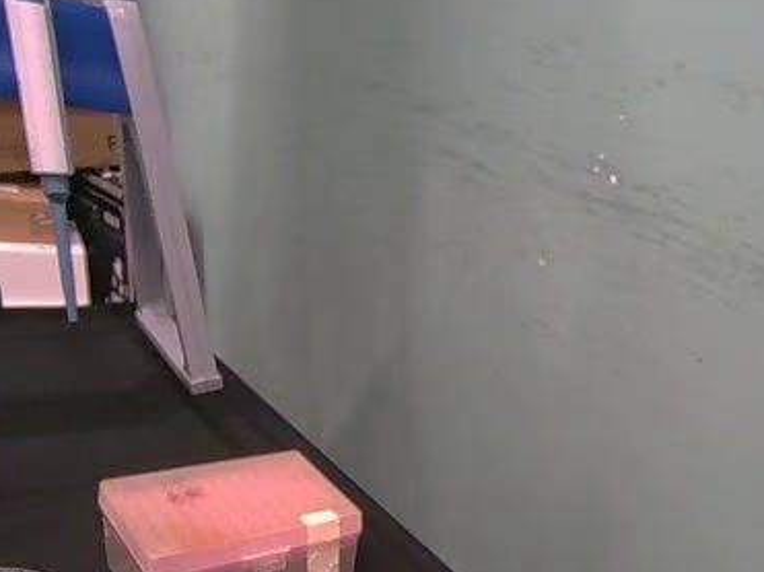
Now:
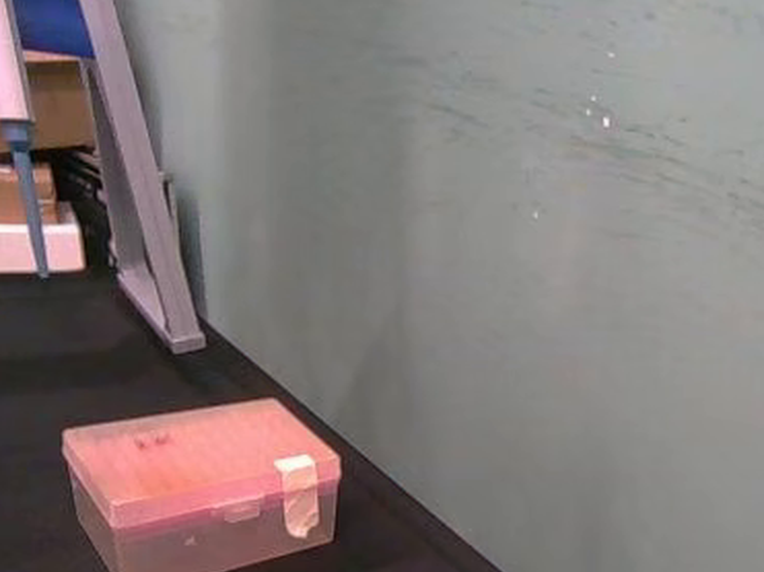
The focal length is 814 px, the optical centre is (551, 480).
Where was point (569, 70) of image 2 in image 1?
[579, 129]
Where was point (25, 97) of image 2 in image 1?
[66, 154]
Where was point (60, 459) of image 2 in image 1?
[94, 509]
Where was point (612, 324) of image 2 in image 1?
[613, 371]
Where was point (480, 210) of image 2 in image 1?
[487, 255]
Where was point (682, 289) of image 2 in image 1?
[682, 342]
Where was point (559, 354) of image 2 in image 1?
[560, 397]
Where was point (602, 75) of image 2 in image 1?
[611, 135]
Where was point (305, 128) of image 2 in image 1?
[316, 164]
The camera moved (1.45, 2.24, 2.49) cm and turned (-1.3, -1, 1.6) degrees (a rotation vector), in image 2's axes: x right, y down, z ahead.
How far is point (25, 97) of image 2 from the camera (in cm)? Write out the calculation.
In image 1: (66, 154)
Lens distortion: small
Corrected for the turn = (66, 154) rotated by (1.3, 1, -1.6) degrees = (72, 149)
Parallax in y = 149 - 97 = 52 px
Pixels from centre = 149 - 480 = -331 px
Depth = (focal length · move down - pixels from centre · move ahead) / parallax = (814 · 2.24 - (-331) · 2.49) / 52 = (1823.36 - (-824.19)) / 52 = 2647.55 / 52 = 50.9 cm
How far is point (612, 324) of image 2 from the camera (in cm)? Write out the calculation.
In image 1: (613, 371)
Lens distortion: small
Corrected for the turn = (613, 371) rotated by (1.3, 1, -1.6) degrees = (624, 350)
Parallax in y = 350 - 324 = 26 px
Pixels from centre = 350 - 480 = -130 px
Depth = (focal length · move down - pixels from centre · move ahead) / parallax = (814 · 2.24 - (-130) · 2.49) / 26 = (1823.36 - (-323.7)) / 26 = 2147.06 / 26 = 82.6 cm
